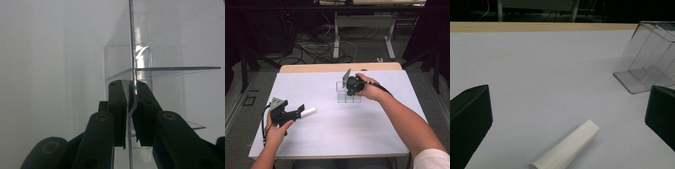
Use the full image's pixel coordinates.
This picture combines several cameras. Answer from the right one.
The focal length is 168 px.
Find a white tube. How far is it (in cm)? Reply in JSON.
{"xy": [565, 151], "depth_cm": 16.5}
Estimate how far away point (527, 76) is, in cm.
27.2
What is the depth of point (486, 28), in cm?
37.6
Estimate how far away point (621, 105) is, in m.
0.263
